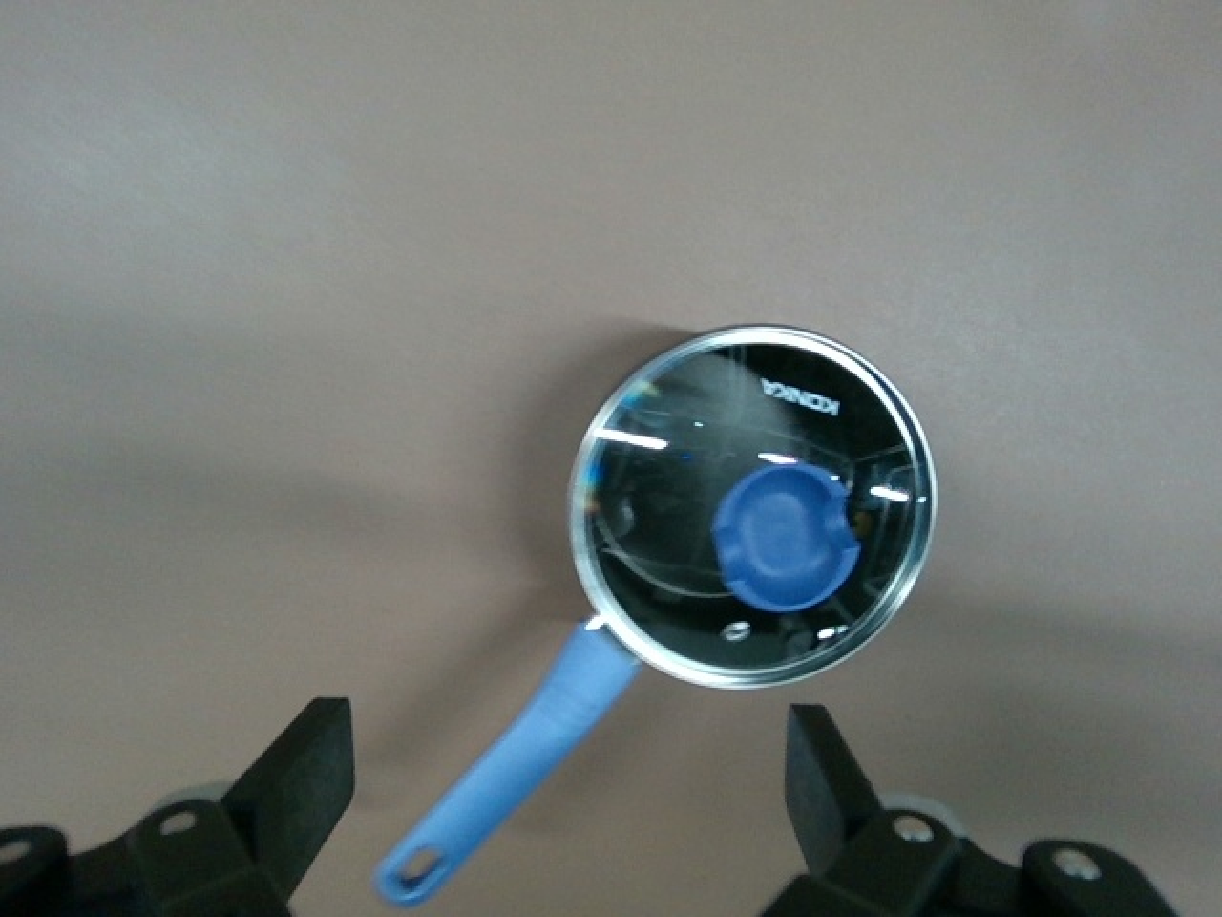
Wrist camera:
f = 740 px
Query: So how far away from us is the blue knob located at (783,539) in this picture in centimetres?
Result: 29.9 cm
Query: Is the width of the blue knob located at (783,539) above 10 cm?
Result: No
